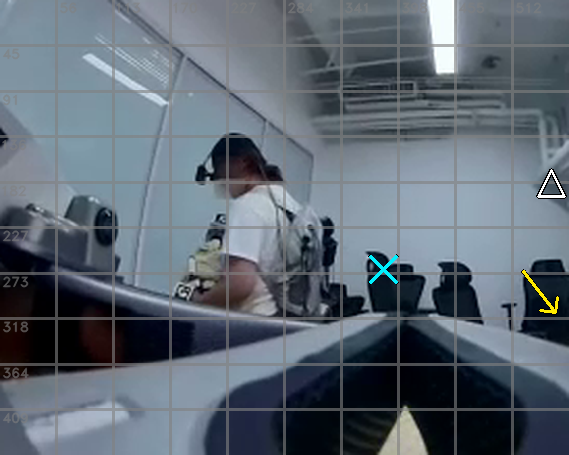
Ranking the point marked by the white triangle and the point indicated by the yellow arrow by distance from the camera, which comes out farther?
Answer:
the point marked by the white triangle
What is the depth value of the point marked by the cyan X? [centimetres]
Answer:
~256 centimetres
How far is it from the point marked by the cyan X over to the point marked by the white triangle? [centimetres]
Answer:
~236 centimetres
